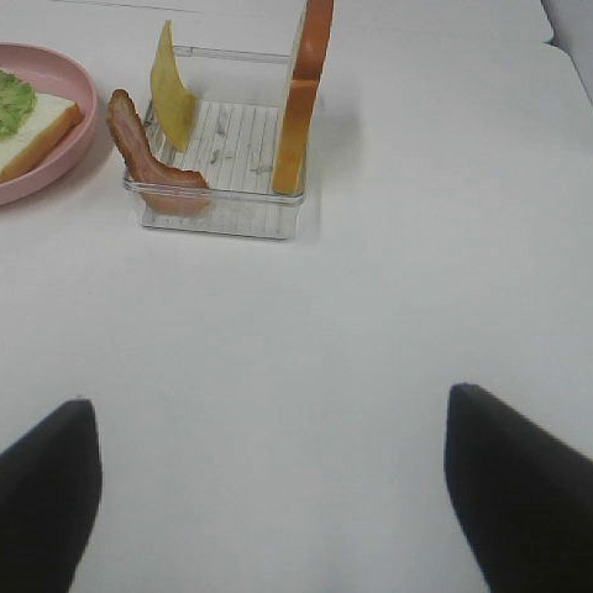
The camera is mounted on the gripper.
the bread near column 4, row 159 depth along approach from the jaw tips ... 38 cm
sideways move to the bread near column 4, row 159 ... 19 cm left
